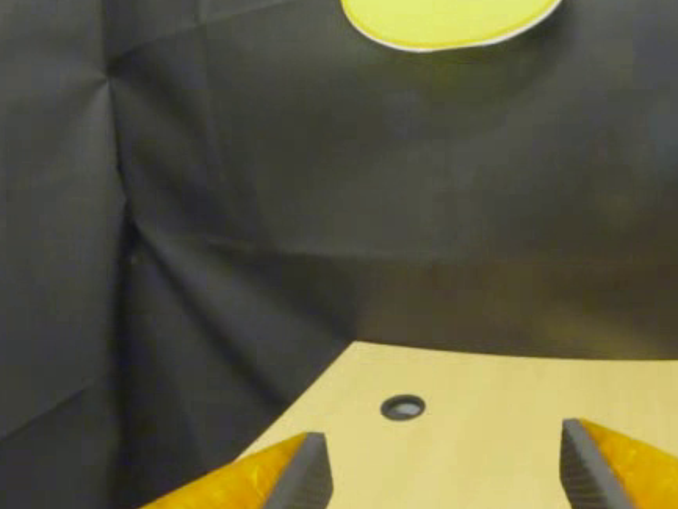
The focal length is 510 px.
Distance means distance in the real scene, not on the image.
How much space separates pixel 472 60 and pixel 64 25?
0.720m

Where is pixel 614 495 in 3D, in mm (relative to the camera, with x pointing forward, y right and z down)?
(91, 60, 66)

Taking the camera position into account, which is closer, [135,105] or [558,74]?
[558,74]

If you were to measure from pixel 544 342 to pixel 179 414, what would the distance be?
76.8cm

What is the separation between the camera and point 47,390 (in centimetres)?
73.4

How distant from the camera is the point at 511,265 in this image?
0.606 metres

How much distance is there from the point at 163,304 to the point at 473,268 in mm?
618

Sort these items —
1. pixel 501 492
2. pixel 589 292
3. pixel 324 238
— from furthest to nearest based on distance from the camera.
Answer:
pixel 324 238 → pixel 589 292 → pixel 501 492

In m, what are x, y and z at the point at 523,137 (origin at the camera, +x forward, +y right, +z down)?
(0.537, 0.212, -0.155)

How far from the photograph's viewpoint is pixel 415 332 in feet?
2.355

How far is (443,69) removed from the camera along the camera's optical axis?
55.5 centimetres

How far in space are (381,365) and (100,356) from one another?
1.698ft

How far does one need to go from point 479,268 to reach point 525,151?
184mm

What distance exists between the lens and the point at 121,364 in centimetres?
88.1

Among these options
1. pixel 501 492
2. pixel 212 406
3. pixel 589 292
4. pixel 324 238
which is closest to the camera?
pixel 501 492

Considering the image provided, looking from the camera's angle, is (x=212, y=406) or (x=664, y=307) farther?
(x=212, y=406)

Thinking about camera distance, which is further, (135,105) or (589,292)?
(135,105)

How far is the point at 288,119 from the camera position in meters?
0.684

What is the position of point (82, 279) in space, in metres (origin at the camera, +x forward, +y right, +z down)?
(0.814, -0.462, 0.058)

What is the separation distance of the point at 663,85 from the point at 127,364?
3.281 ft

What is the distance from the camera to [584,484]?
10.9cm

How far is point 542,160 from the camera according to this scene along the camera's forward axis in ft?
1.756

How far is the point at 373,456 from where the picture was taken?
0.532 meters
